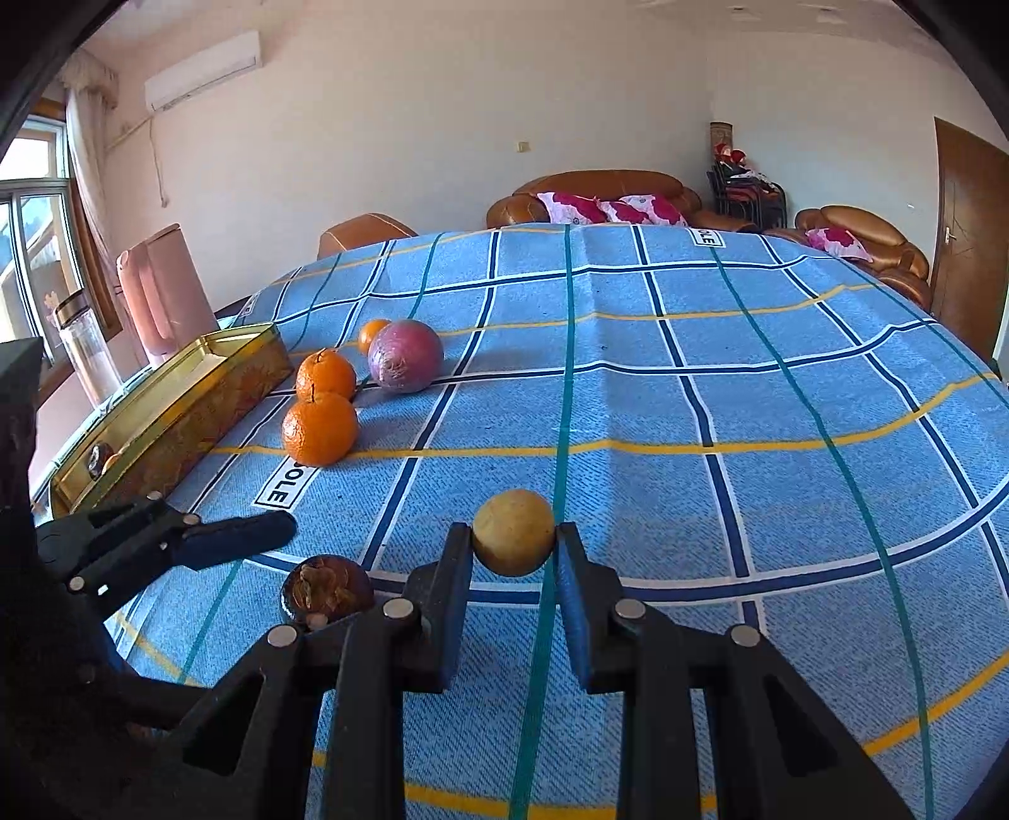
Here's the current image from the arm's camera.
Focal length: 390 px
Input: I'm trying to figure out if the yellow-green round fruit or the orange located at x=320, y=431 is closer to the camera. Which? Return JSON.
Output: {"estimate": "yellow-green round fruit"}
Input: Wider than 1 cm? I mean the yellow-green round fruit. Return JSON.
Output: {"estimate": true}
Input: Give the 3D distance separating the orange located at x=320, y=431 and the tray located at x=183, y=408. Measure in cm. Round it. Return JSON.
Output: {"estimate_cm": 15}
